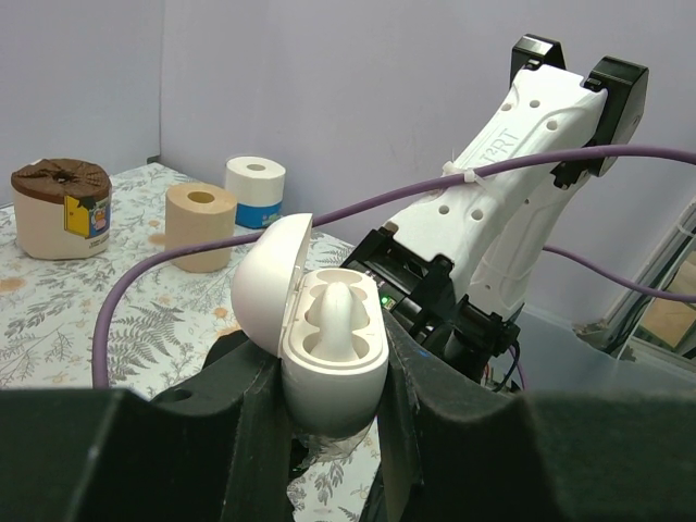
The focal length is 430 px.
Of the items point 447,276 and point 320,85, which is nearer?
point 447,276

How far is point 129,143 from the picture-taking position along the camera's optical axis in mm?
922

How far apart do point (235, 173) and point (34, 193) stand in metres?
0.317

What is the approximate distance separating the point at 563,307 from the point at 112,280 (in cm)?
79.3

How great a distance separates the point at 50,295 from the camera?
0.556 meters

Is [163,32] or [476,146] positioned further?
[163,32]

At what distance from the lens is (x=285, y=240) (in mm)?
106

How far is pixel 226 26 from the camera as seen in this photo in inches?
32.73

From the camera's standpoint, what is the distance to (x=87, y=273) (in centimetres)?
60.9

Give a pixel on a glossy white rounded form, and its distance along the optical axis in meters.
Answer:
(339, 309), 0.093 meters

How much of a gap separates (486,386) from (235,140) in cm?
70.0

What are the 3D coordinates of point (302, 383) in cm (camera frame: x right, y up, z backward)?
(-0.8, -2.4, -8.8)

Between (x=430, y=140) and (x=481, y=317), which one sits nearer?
(x=481, y=317)

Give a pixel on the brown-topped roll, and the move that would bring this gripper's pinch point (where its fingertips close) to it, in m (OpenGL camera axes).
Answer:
[60,212], offset (-0.377, 0.089, -0.422)

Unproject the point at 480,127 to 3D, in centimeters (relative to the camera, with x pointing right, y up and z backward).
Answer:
(24.4, 23.8, -73.7)

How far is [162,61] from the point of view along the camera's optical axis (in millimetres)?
915

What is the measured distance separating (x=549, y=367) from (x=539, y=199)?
0.402 metres

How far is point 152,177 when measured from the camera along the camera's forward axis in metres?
0.909

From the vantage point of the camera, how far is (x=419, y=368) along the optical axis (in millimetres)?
90
